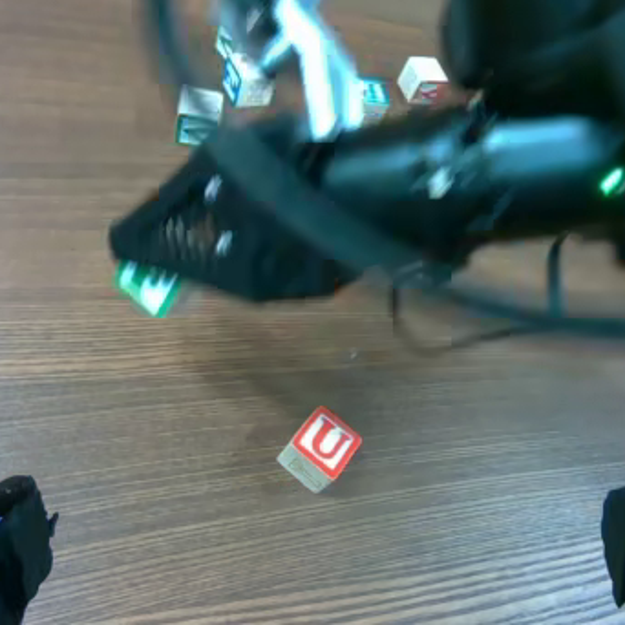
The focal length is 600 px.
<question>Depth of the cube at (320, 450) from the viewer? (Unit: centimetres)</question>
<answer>30.8 centimetres</answer>
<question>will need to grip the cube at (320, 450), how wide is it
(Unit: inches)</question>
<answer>1.2 inches</answer>
